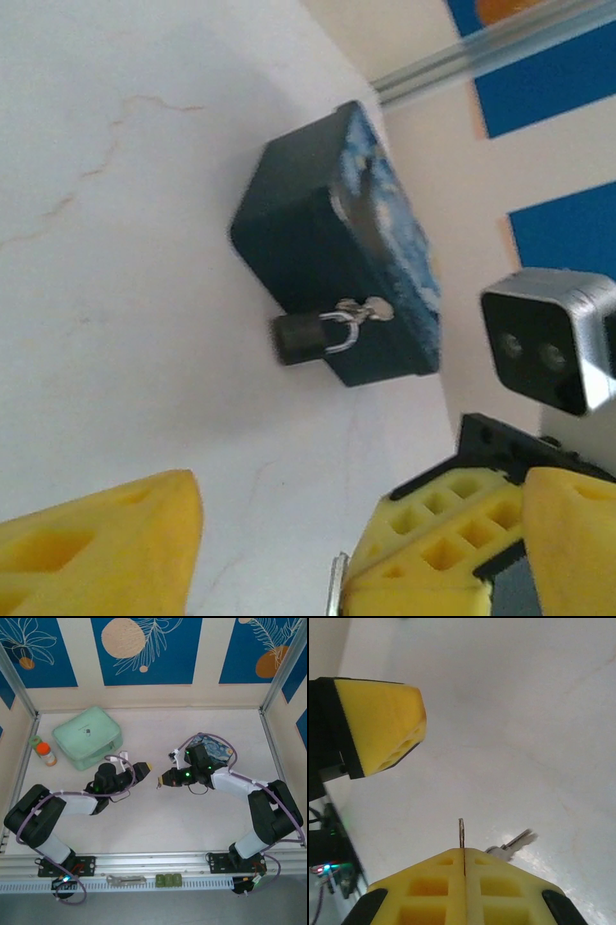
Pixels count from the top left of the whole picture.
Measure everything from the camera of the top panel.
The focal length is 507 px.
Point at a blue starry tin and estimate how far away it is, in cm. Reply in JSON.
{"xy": [340, 244], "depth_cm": 29.0}
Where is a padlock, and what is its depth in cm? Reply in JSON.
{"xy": [312, 338], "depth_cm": 31.8}
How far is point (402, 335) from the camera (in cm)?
34.4
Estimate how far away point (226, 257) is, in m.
0.298
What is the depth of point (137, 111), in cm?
25.9
